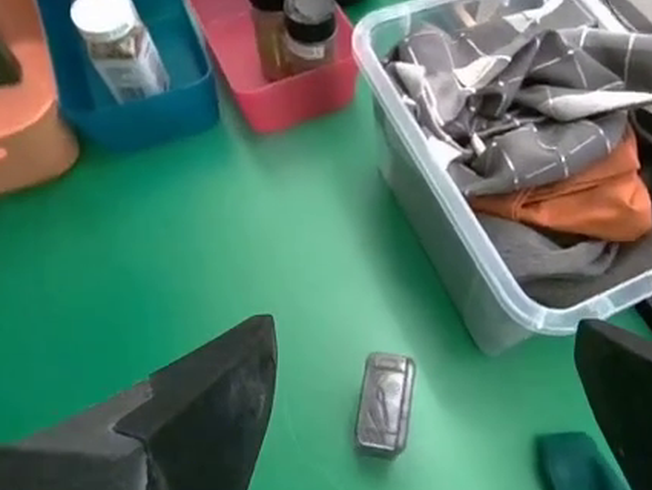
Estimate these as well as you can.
Which direction, left or right, would you tug the white-topped jar at (118, 42) to get it nearer the middle of the image? Format: JSON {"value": "right"}
Left or right: which direction should I push the white-topped jar at (118, 42) to close its gap with the photo's centre line? Format: JSON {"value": "right"}
